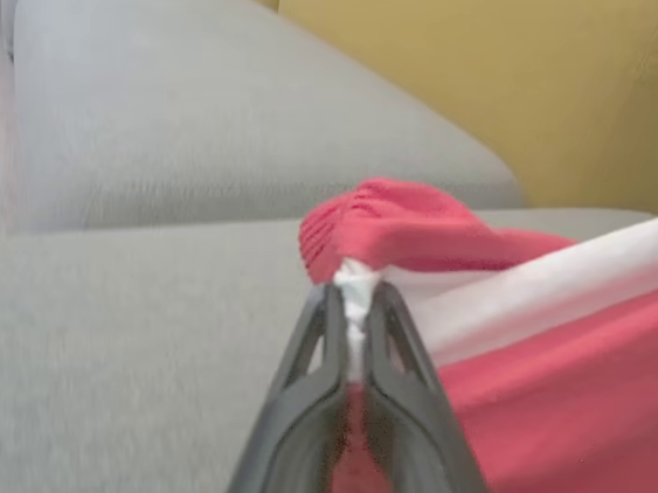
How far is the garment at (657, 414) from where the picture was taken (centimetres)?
12.4 centimetres.
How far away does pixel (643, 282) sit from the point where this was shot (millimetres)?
121 millimetres.
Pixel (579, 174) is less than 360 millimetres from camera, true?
No.
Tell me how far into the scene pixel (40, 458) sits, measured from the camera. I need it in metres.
0.192 metres.
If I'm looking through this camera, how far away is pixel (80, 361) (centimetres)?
23.5 centimetres.
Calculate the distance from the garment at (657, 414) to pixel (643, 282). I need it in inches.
1.2 inches.
